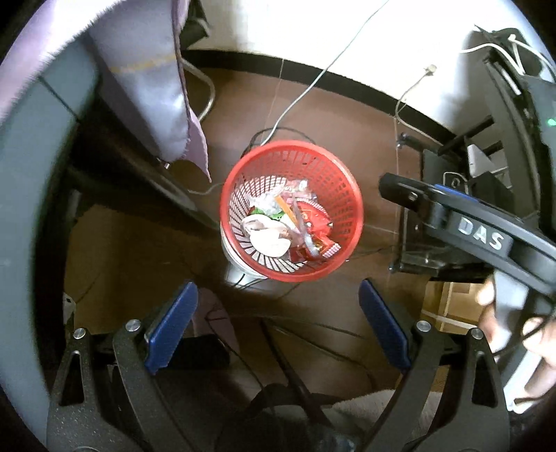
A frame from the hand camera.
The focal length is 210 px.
Of the two, point column 151, row 188 and point column 121, row 131, the one nearest the camera is point column 121, row 131.
Of the pair point column 316, row 186 and point column 263, row 135, the one farther out is point column 263, row 135.
Comparing point column 176, row 152 and point column 239, row 127, the smaller distance from the camera belongs to point column 176, row 152.
The camera sees point column 195, row 214 at a depth of 369 millimeters.
distance from point column 316, row 186 to point column 195, row 214 is roughly 228 millimeters
Between point column 263, row 135 and point column 151, row 188, the distance is 636 millimeters.
